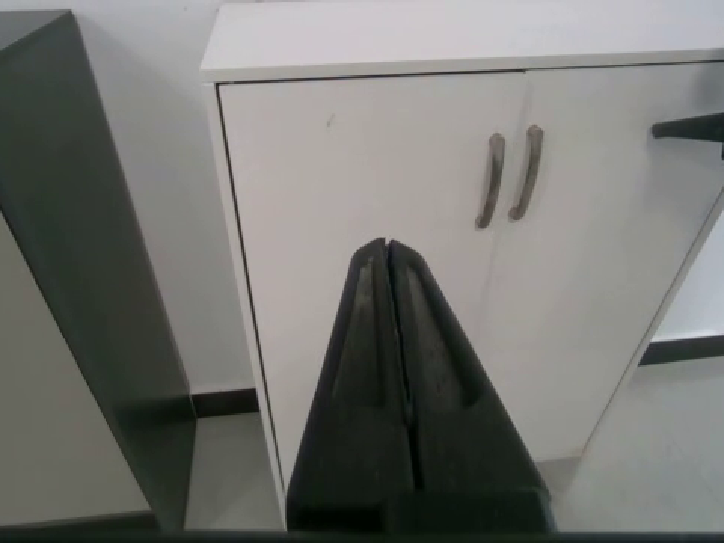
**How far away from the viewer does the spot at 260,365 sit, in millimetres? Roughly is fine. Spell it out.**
Five hundred fourteen millimetres.

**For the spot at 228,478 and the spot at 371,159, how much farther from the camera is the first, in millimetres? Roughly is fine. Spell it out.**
Four hundred thirty-five millimetres.

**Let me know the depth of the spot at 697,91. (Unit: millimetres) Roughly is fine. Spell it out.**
Four hundred seven millimetres.

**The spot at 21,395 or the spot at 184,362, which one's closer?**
The spot at 21,395.

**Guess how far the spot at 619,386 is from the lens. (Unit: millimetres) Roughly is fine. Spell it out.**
Six hundred forty-eight millimetres.

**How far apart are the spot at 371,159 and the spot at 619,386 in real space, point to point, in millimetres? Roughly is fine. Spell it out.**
Four hundred eighty-one millimetres.

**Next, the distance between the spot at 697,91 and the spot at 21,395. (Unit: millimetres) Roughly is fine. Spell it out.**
Six hundred eighty-seven millimetres.

